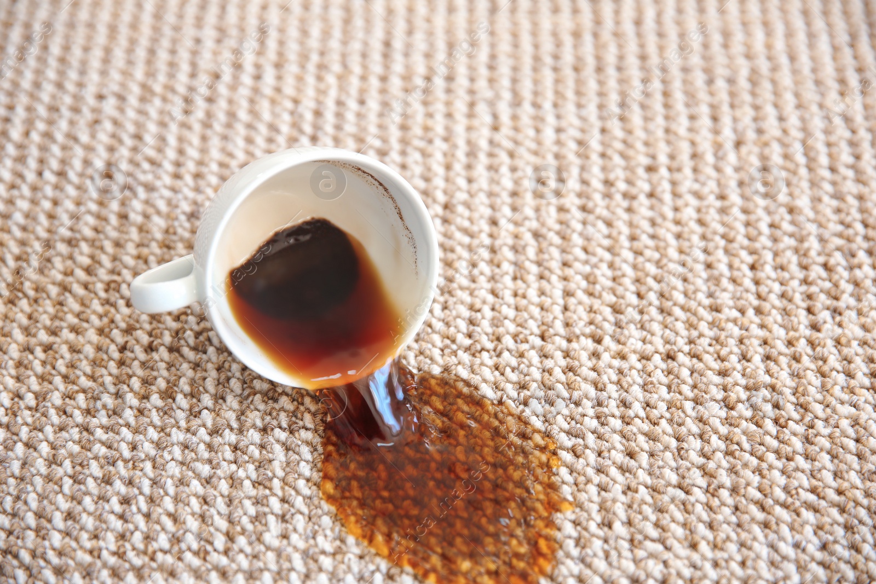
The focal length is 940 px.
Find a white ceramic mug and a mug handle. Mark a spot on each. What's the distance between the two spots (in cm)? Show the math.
White ceramic mug: pixel (288, 205), depth ~ 35.2 cm
Mug handle: pixel (166, 286), depth ~ 31.1 cm
Offset across the image ~ 4.6 cm
Depth offset = 35.2 - 31.1 = 4.1 cm
Total distance = sqrt(offset across the image**2 + depth offset**2) = sqrt(4.6**2 + 4.1**2) = 6.2 cm
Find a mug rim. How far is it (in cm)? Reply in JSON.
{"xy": [247, 188], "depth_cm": 30.9}
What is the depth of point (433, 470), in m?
0.352
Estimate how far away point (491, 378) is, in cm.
36.8
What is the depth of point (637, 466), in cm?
35.2
